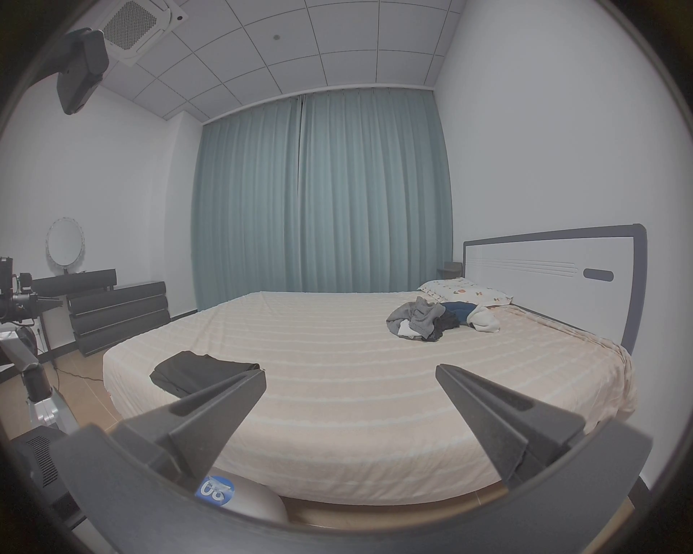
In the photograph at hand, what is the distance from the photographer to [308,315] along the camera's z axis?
3.412 feet

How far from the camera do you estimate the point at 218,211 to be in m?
2.066

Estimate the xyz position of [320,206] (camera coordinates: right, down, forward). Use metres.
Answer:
(-0.276, -0.769, 1.955)

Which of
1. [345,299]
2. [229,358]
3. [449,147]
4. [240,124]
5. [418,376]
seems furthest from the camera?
[240,124]

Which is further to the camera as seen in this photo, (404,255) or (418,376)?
(404,255)

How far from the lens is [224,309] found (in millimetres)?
1099

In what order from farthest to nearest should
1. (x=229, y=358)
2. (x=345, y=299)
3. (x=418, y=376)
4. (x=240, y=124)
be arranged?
(x=240, y=124)
(x=345, y=299)
(x=229, y=358)
(x=418, y=376)

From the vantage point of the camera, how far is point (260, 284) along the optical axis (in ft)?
6.919

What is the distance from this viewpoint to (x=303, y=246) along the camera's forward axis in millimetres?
2021

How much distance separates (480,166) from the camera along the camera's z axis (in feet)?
3.918

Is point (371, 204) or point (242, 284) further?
point (242, 284)

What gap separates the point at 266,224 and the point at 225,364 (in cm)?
186.8

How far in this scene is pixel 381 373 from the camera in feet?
1.606

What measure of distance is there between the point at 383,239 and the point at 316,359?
1.591 metres

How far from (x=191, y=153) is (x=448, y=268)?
3666 mm

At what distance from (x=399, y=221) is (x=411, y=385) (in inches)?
68.87

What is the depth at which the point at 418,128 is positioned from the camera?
172.5 centimetres

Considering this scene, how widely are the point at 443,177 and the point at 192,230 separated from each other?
3.257 m

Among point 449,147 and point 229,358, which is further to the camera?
point 449,147

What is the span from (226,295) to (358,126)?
103.43 inches

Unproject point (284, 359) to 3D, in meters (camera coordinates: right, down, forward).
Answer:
(-0.200, 0.267, 0.566)

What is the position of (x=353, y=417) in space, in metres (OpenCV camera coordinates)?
(0.016, 0.291, 0.336)

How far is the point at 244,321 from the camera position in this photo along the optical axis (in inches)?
35.08
